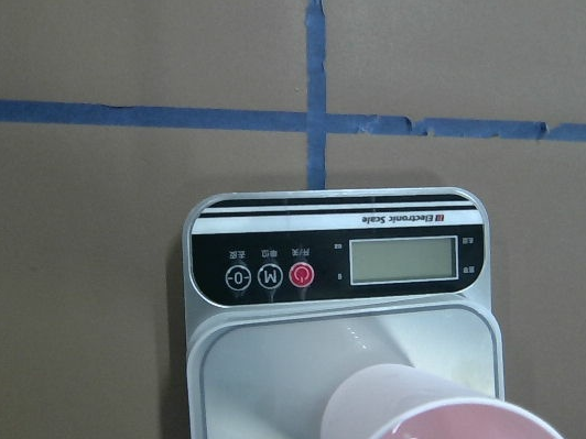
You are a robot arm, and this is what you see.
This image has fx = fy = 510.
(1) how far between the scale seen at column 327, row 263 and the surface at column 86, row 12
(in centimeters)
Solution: roughly 16.2 centimeters
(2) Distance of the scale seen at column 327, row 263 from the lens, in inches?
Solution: The depth is 9.5 inches.
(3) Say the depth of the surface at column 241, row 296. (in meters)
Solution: Looks like 0.234 meters.
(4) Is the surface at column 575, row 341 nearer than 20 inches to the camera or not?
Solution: Yes.
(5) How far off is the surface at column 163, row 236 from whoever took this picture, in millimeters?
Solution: 246 millimeters.
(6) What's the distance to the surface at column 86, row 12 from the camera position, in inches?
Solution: About 9.5 inches from the camera.
